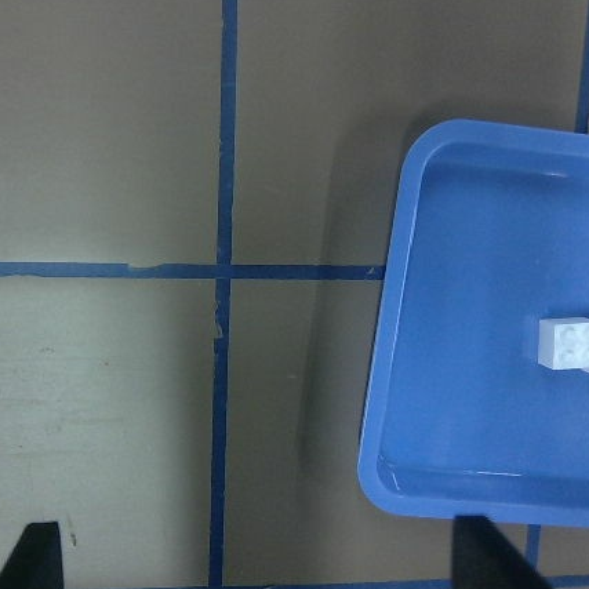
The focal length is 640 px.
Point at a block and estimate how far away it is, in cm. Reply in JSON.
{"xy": [567, 341], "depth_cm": 43.4}
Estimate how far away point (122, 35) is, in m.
0.403
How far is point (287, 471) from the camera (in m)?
0.460
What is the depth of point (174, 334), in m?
0.438
